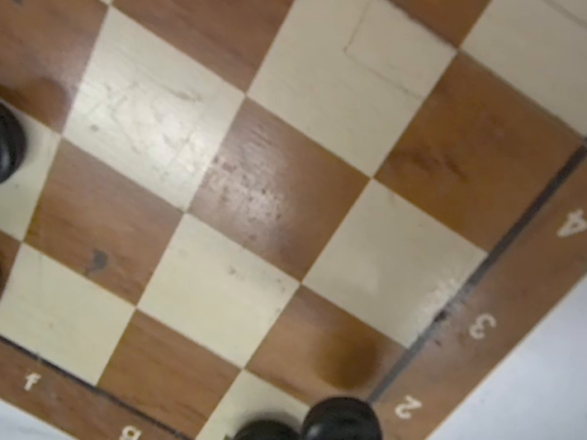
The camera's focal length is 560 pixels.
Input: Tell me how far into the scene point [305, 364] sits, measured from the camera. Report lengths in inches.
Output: 4.6 in.
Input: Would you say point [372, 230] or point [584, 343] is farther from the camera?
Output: Point [584, 343].
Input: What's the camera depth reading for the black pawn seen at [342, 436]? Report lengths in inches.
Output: 4.1 in.
